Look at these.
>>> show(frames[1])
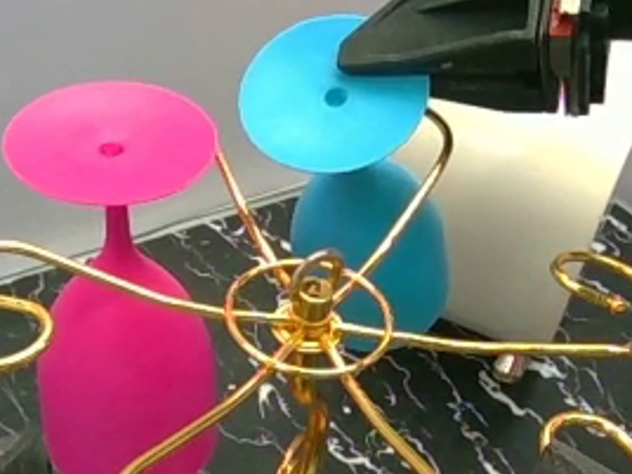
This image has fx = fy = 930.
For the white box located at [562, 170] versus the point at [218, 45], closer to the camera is the white box located at [562, 170].
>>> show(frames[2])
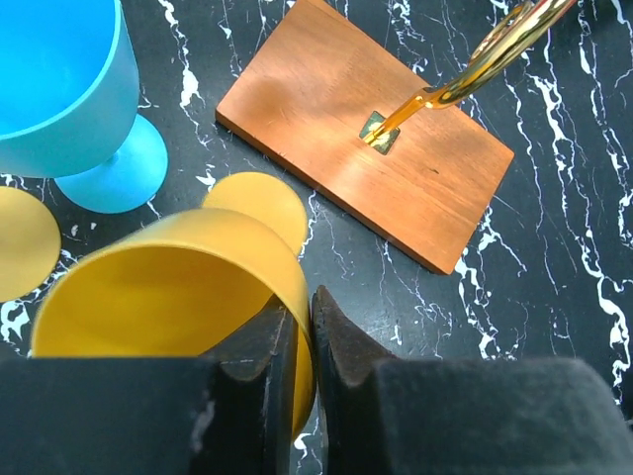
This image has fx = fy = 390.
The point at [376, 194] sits 28.6 cm from the camera.
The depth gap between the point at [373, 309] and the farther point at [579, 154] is 5.8 cm.
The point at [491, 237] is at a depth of 33.0 cm.
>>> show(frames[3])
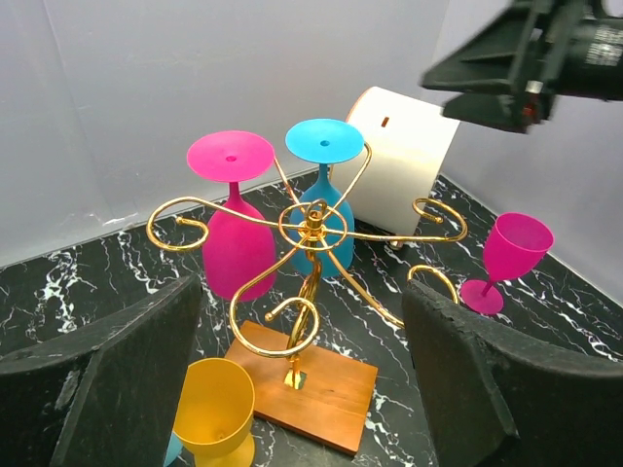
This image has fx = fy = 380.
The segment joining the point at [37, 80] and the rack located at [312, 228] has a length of 51.1 cm.
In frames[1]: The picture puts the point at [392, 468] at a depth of 65.8 cm.
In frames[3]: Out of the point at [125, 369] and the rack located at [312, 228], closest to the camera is the point at [125, 369].
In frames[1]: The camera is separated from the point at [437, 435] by 68.7 cm.
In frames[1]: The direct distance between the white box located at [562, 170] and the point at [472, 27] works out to 26.7 cm.
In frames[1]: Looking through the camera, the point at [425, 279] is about 43.0 cm away.
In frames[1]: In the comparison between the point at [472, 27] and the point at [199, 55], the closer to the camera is the point at [472, 27].
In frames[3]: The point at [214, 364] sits 39.3 cm from the camera.
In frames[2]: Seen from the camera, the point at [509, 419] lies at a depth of 3.0 cm.
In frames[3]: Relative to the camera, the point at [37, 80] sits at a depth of 54.6 cm.
